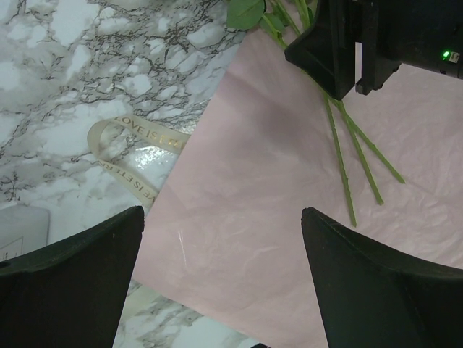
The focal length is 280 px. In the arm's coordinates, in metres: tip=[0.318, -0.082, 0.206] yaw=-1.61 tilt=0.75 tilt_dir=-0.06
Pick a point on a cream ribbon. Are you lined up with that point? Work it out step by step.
Cream ribbon: pixel (160, 135)
Spot straight below the gripper: (224, 174)
Gap right in the image: about -0.075 m
Gap up in the image: about 0.044 m
Image right, in the arm's axes = (cos(yaw), sin(yaw)) = (cos(-1.61), sin(-1.61)) = (-0.039, -0.999)
Image up, in the arm's axes = (-sin(yaw), cos(yaw)) = (0.999, -0.039)
Move = gap right * image right + gap up * image up = -0.075 * (-0.039, -0.999) + 0.044 * (0.999, -0.039) = (0.047, 0.073) m
Goal = tip + move = (0.318, -0.082) + (0.047, 0.073) = (0.365, -0.009) m
Length of the move = sqrt(0.047^2 + 0.073^2) = 0.087 m
Lined up (within 0.02 m)? 0.087 >= 0.02, so no
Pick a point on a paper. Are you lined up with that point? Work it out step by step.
Paper: pixel (222, 251)
Spot straight below the gripper: (224, 174)
Gap right in the image: about -0.004 m
Gap up in the image: about -0.095 m
Image right, in the arm's axes = (cos(yaw), sin(yaw)) = (cos(-1.61), sin(-1.61)) = (-0.039, -0.999)
Image up, in the arm's axes = (-sin(yaw), cos(yaw)) = (0.999, -0.039)
Move = gap right * image right + gap up * image up = -0.004 * (-0.039, -0.999) + (-0.095) * (0.999, -0.039) = (-0.095, 0.008) m
Goal = tip + move = (0.318, -0.082) + (-0.095, 0.008) = (0.223, -0.074) m
Length of the move = sqrt((-0.095)^2 + 0.008^2) = 0.095 m
Lined up (within 0.02 m)? 0.095 >= 0.02, so no
